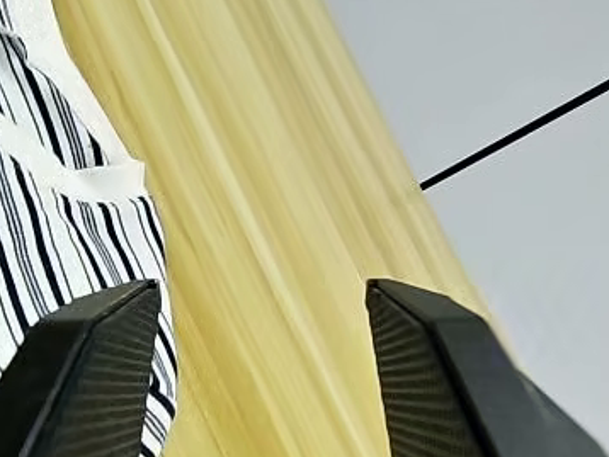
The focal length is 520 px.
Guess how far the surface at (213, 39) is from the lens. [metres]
0.420 metres
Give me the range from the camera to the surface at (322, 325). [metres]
0.345 metres
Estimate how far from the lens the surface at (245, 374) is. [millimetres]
259 millimetres
